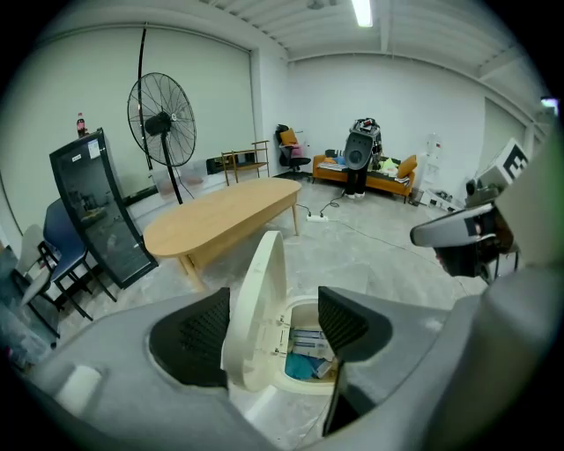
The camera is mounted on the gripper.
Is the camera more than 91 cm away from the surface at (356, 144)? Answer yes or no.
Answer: Yes.
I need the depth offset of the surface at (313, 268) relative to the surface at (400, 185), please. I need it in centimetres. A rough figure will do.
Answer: About -71 cm.
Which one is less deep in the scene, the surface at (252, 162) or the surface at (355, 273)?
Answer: The surface at (355, 273).
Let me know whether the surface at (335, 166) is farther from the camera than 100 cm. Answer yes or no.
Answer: Yes.
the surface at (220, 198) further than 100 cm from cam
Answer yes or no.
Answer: No.
